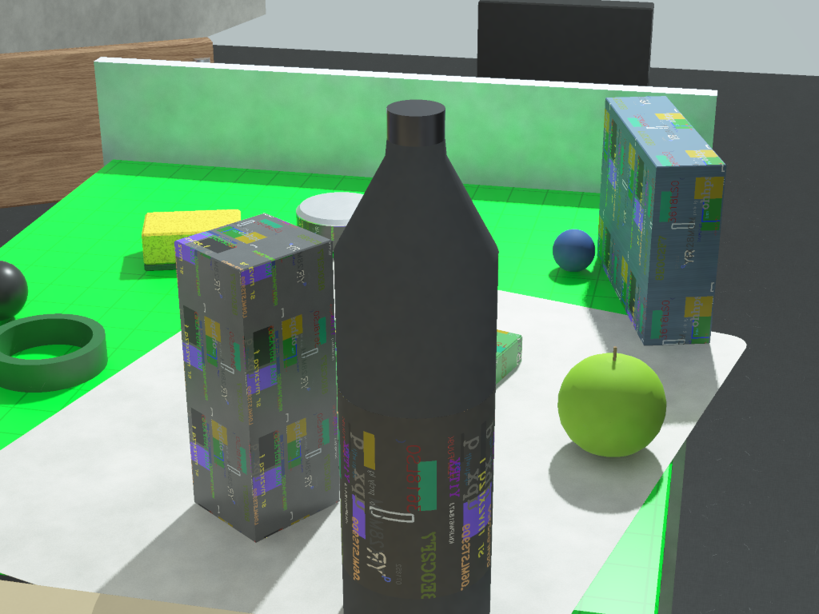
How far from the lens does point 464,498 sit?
0.781 metres

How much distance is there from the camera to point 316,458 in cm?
93.6

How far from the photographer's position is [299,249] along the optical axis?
34.33 inches

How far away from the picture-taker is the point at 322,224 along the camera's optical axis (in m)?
1.354

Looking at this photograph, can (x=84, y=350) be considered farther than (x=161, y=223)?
No

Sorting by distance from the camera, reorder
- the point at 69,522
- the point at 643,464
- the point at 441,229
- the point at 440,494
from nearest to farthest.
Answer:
the point at 441,229 → the point at 440,494 → the point at 69,522 → the point at 643,464

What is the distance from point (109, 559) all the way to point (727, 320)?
2.629 metres

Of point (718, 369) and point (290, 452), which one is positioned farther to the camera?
point (718, 369)

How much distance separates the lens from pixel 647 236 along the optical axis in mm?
1154

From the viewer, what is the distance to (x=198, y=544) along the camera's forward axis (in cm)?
91.9

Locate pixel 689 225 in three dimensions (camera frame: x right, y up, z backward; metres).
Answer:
(0.223, 0.065, -1.140)

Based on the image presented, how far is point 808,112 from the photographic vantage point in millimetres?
4895

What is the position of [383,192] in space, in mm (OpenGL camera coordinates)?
(-13, 59, -728)

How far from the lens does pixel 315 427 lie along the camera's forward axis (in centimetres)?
92.6

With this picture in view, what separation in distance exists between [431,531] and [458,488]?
0.093 ft

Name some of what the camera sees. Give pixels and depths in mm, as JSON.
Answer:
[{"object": "box", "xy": [260, 372], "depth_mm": 877}]

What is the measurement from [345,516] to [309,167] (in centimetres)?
82.4

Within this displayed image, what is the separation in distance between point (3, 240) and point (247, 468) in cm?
311.6
